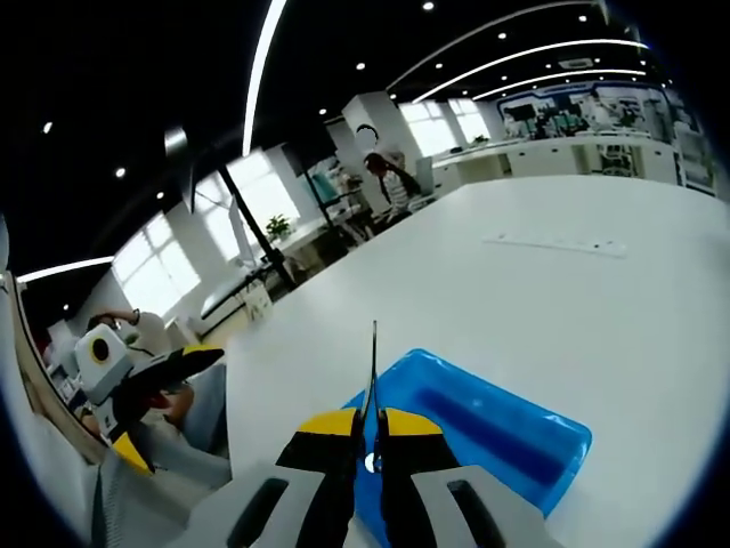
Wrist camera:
the container at (501,429) or pixel (164,275) farther away	Pixel (164,275).
pixel (550,243) or pixel (350,458) farther away	Pixel (550,243).
pixel (508,151) or pixel (470,214) farther away	Pixel (508,151).
